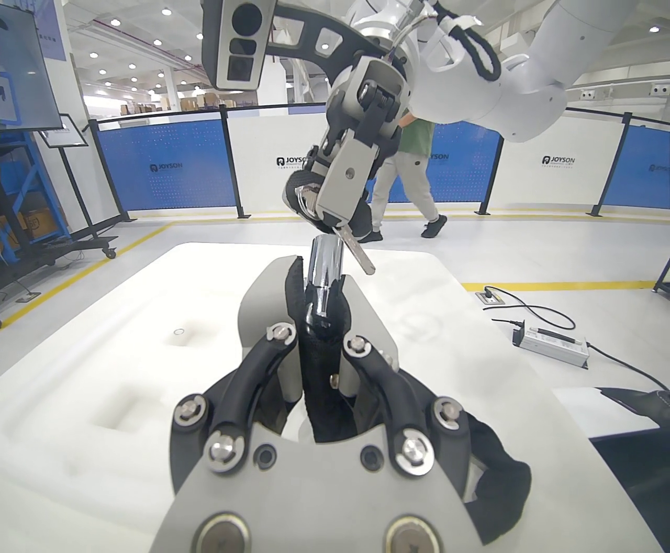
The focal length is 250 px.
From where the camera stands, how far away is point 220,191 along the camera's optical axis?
3005 millimetres

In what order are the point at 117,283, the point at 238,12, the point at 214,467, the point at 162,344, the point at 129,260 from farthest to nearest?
the point at 129,260 > the point at 117,283 > the point at 162,344 > the point at 238,12 > the point at 214,467

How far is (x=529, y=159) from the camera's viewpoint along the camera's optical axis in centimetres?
272.3

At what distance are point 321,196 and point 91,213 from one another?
3757 mm

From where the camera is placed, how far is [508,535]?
0.14 m

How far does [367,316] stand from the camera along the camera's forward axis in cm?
10.5

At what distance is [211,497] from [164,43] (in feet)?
21.59

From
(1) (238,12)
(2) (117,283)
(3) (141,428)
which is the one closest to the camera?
(1) (238,12)

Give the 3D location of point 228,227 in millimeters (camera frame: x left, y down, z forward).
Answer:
(1046, -615, 2831)

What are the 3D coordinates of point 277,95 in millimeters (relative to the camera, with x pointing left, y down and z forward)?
(583, -2492, 3267)

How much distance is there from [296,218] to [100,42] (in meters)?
4.17

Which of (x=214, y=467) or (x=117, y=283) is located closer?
(x=214, y=467)

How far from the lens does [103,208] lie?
2.91 metres

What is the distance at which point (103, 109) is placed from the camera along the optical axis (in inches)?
129.73

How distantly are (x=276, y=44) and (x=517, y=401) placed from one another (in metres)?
0.37

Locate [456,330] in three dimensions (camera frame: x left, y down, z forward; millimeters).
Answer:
(-183, 66, 336)

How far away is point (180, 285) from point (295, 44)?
32.5 cm

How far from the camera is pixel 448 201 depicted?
3.00m

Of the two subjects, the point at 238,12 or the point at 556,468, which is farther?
the point at 556,468

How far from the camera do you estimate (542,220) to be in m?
2.72

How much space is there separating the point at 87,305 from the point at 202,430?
198.3 centimetres

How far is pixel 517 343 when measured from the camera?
3.700 ft

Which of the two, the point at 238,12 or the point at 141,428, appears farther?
the point at 141,428
